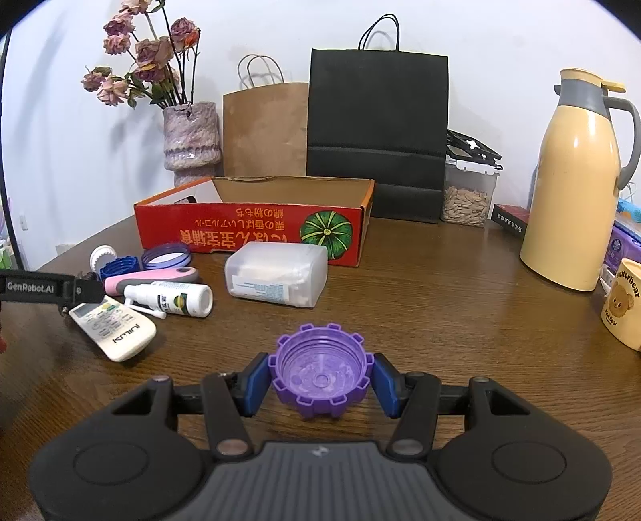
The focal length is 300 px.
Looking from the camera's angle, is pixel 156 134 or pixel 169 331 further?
pixel 156 134

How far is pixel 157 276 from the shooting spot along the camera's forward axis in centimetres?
28.1

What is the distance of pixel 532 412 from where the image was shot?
0.06m

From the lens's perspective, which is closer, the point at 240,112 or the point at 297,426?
the point at 297,426

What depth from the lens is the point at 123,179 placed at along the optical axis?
29.08 inches

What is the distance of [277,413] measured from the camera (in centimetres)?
17.0

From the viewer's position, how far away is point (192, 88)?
56.9 cm

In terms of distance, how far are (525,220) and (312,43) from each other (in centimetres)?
58.4

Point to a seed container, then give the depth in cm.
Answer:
(469,192), 49.9 cm

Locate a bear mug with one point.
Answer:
[623, 305]

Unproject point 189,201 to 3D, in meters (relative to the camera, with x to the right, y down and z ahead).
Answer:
(-0.241, -0.160, 0.491)

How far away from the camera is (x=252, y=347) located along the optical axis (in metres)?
0.22

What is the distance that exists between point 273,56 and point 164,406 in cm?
72.3

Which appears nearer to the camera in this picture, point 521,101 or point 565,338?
point 565,338

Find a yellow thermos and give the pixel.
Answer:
[577,184]

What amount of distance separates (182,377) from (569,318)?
0.39 metres

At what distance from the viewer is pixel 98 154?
708mm

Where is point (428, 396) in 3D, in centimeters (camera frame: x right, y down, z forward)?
(3.2, 3.2, 8.1)

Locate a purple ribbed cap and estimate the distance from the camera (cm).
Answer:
[321,371], 14.4 cm

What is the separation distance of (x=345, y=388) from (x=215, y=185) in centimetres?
55.6

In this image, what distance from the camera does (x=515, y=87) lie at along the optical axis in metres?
0.44
